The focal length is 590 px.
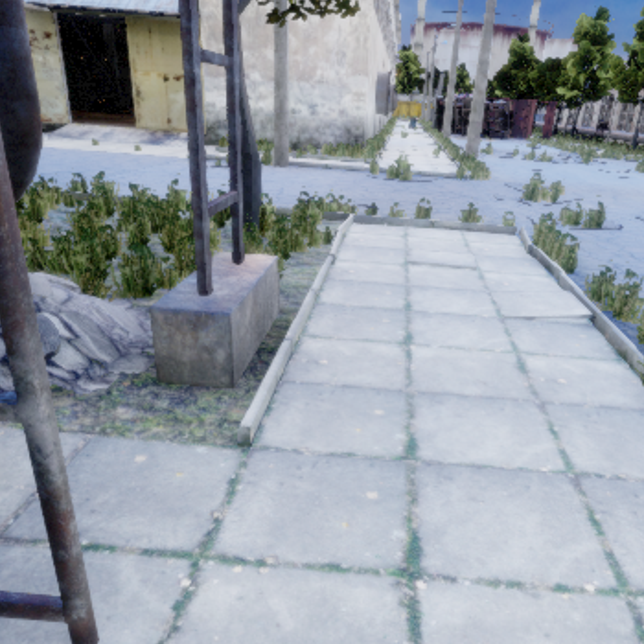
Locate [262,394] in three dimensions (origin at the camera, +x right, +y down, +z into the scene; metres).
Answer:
(-0.40, 0.51, 4.04)

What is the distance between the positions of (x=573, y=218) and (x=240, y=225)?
8756mm

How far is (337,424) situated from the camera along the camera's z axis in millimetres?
3963

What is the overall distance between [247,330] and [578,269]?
578 centimetres

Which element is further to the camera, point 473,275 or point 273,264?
point 473,275

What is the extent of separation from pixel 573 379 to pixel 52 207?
30.4 feet

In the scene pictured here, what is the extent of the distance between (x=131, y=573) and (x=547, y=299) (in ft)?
18.3

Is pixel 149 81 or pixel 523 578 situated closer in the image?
pixel 523 578

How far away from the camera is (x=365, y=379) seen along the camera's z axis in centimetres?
465

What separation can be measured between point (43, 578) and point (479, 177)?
1839 centimetres

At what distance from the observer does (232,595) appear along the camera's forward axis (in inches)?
98.4

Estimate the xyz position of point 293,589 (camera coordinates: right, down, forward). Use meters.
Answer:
(-0.13, 1.20, 2.53)

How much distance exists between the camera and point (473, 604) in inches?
96.2

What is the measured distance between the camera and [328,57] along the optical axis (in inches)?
947

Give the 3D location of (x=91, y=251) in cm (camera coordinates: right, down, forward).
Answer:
(-262, -77, 718)

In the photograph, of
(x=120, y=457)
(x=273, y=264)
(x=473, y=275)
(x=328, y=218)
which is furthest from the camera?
(x=328, y=218)

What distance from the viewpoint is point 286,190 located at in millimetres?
14511

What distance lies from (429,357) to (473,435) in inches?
52.7

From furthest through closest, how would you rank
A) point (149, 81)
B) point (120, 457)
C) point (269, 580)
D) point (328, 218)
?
point (149, 81) > point (328, 218) > point (120, 457) > point (269, 580)

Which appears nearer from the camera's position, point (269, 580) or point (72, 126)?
point (269, 580)

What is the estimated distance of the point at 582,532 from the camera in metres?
2.91

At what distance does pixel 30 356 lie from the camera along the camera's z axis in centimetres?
181

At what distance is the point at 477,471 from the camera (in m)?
3.44
